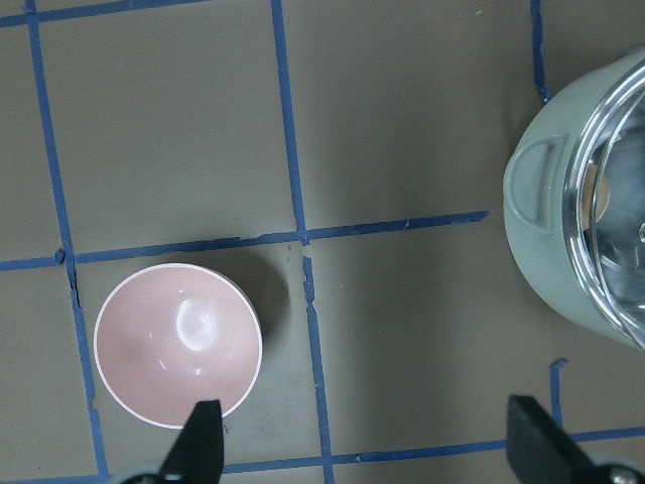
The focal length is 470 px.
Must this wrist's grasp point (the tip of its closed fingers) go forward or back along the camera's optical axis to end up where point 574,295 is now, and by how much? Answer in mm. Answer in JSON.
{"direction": "forward", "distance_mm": 185}

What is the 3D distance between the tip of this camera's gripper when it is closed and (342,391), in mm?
334

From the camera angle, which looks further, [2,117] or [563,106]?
[2,117]

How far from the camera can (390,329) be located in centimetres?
47.2

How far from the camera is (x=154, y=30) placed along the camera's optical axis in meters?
0.448

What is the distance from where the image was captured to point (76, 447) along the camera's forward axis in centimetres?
49.5

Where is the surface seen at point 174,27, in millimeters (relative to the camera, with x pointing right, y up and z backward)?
(-146, 205, -447)

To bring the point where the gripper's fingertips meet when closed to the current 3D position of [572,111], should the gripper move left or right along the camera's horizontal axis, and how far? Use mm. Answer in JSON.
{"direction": "right", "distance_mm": 170}

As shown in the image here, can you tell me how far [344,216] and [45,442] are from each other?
399mm

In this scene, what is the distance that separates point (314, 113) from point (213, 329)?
0.775 feet

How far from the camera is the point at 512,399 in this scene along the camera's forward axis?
144 mm

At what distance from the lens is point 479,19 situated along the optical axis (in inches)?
17.29

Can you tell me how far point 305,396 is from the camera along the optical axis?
18.98 inches

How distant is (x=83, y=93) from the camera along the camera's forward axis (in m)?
0.456

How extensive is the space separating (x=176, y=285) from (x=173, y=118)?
0.538 ft

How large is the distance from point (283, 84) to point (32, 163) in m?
0.263

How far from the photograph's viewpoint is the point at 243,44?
44.7 cm

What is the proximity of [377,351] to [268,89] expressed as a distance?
28.2cm

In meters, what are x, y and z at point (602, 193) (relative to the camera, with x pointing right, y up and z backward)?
(0.244, 0.042, -0.412)

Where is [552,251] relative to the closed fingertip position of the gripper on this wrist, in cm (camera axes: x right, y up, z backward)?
(15.7, 5.1, -18.8)

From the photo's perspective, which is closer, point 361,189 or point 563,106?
point 563,106

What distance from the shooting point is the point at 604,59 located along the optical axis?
440 millimetres

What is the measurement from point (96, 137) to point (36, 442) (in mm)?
330

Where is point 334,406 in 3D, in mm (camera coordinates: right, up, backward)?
(7, -172, -482)

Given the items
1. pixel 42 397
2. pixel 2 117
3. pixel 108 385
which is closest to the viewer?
pixel 108 385

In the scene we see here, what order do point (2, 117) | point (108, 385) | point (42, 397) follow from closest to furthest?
point (108, 385) → point (2, 117) → point (42, 397)
